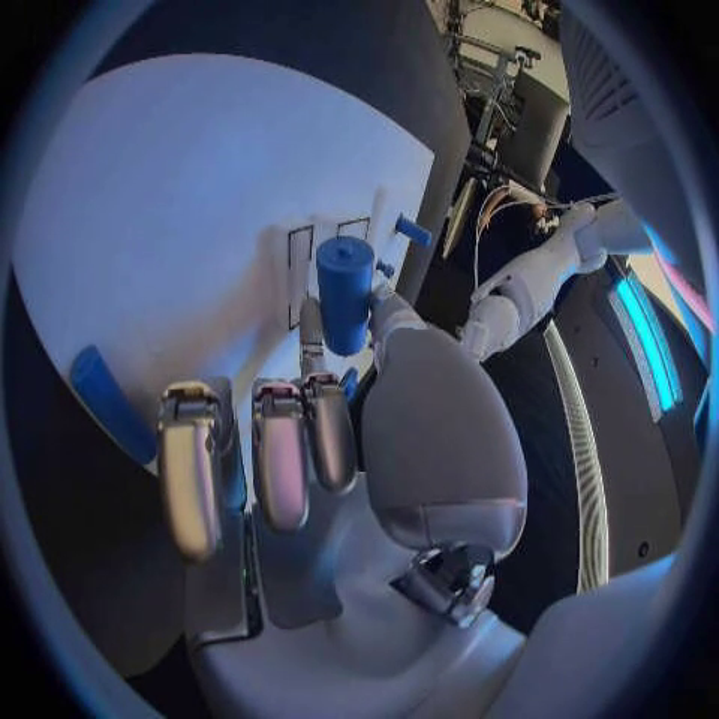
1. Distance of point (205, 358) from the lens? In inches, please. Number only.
3.7
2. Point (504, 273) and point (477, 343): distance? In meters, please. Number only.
0.136
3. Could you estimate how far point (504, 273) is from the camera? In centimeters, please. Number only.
31.4
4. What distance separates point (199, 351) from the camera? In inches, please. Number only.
3.4
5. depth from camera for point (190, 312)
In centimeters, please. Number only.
7.5
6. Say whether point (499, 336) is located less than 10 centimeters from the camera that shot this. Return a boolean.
False
